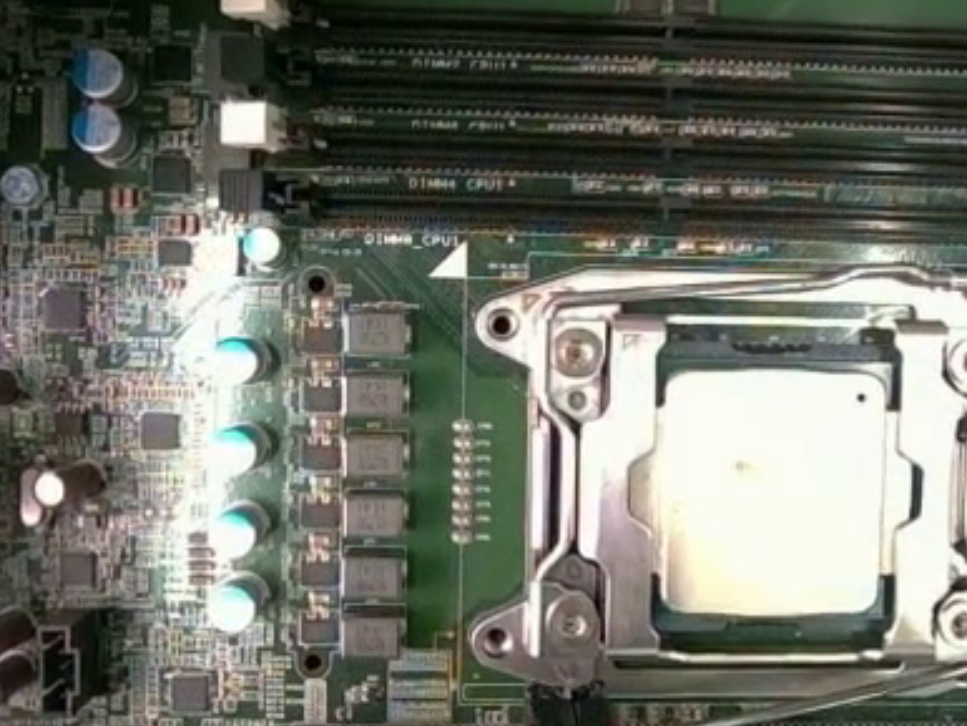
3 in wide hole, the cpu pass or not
yes

